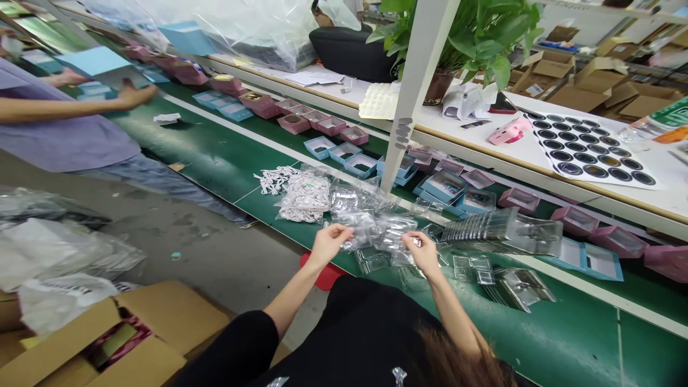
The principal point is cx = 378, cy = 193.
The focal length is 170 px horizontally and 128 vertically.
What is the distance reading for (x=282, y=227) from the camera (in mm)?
715

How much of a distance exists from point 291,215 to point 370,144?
67.9 centimetres

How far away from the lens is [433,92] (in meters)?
0.434

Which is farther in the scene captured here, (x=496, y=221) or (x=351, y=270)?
(x=351, y=270)

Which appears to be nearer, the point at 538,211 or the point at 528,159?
the point at 528,159

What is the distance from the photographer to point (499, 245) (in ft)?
1.392

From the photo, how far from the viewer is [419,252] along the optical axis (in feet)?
1.215

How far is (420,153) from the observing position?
937 mm

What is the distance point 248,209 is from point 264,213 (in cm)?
8.5

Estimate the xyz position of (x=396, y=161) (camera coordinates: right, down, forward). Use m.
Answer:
(0.055, -0.128, 0.511)

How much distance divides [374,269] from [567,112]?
87.3 cm

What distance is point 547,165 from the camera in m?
0.357

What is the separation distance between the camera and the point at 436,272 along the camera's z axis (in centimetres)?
34.7

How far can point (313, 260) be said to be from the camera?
0.328 meters

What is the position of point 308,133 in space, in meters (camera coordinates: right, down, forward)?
(-0.475, -0.544, 1.155)

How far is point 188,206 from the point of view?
6.040ft

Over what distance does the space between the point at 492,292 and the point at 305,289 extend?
627 mm

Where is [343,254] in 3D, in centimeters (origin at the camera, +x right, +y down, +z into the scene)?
(-13.4, 32.0, 66.4)

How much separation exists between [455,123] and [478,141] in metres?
0.085

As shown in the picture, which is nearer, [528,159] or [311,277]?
[311,277]

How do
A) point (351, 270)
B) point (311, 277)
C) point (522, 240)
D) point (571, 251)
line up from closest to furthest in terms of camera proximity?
point (311, 277) < point (522, 240) < point (351, 270) < point (571, 251)

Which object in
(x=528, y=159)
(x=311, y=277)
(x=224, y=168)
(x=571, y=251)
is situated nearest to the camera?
(x=311, y=277)

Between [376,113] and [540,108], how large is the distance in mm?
481
